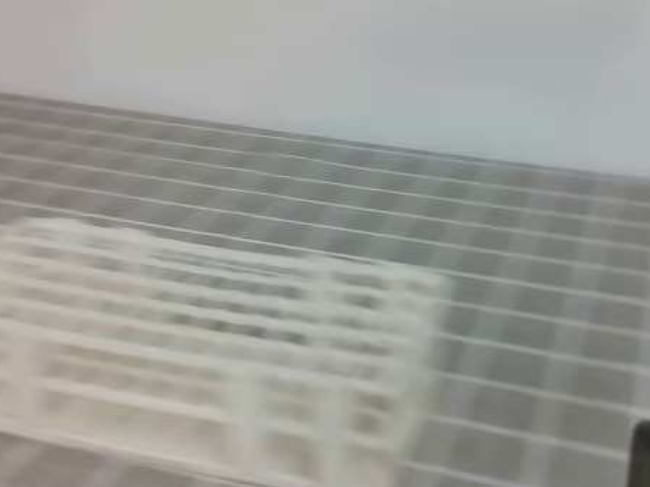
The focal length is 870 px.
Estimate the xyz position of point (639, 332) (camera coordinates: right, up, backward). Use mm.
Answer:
(182, -51, -501)

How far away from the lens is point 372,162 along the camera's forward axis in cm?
72.8

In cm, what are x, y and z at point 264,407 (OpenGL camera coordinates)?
(-2.6, -7.0, -37.5)

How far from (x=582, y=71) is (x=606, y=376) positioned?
0.981 feet

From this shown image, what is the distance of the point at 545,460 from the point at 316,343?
124 millimetres

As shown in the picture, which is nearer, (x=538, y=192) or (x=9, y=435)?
(x=9, y=435)

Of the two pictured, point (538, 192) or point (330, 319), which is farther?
point (538, 192)

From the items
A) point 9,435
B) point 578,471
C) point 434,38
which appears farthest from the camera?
point 434,38

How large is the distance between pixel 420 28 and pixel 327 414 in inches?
17.18

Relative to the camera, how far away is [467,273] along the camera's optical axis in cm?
56.4

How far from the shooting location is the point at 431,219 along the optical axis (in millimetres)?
633

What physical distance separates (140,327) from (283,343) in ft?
0.23

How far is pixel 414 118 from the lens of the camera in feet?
2.46

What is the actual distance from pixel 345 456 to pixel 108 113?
1.807 feet

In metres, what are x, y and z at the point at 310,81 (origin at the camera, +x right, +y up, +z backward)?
(-0.012, 0.142, -0.781)

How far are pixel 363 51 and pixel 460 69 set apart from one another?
0.08 meters

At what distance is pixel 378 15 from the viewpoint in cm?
72.5

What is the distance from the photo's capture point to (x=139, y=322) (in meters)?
0.41

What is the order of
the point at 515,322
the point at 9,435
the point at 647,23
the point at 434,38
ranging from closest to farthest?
the point at 9,435 → the point at 515,322 → the point at 647,23 → the point at 434,38

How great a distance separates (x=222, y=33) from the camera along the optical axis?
81.2cm

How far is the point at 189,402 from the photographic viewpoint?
39.6 centimetres

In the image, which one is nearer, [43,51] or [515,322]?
[515,322]

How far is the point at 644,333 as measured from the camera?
19.67 inches
